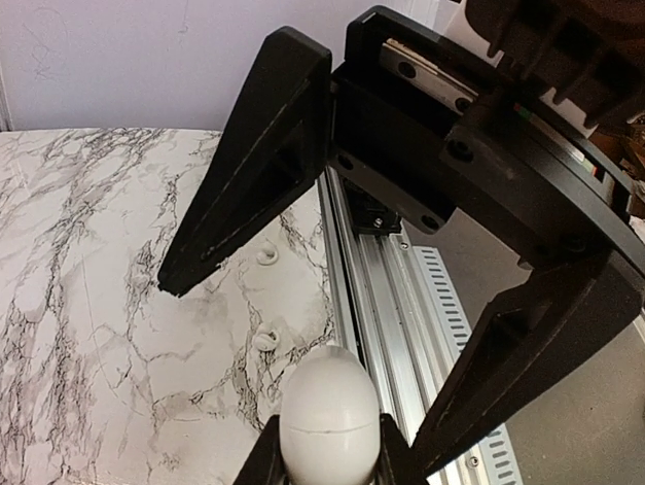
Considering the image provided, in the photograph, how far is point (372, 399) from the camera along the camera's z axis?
7.7cm

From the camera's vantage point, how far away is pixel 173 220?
1.340ft

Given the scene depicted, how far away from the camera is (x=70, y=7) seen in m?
0.421

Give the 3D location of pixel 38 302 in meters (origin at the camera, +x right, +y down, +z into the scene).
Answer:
(-0.304, 0.061, 0.283)

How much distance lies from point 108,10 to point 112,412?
630 mm

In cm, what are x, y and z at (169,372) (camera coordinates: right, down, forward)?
(-13.5, 11.3, 27.1)

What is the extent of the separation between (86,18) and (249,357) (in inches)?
25.46

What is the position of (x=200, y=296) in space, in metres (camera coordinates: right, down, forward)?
(-0.125, 0.054, 0.337)

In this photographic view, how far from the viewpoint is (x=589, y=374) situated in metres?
0.336

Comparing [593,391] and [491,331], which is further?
[593,391]

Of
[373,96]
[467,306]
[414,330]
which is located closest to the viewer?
[373,96]

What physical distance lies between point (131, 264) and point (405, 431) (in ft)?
1.078

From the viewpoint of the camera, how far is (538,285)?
93 millimetres

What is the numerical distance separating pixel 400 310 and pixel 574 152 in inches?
12.25

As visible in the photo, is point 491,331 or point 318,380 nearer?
point 318,380

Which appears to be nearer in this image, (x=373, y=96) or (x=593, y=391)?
(x=373, y=96)

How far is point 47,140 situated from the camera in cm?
50.1

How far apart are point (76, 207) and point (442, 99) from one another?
478 millimetres

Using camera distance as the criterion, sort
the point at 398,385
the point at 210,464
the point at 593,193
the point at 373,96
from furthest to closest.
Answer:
the point at 398,385 > the point at 210,464 > the point at 373,96 > the point at 593,193

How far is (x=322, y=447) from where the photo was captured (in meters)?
0.064

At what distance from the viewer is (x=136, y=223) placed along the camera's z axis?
39.2cm

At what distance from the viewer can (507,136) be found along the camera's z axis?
74 mm

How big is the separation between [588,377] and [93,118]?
950 millimetres
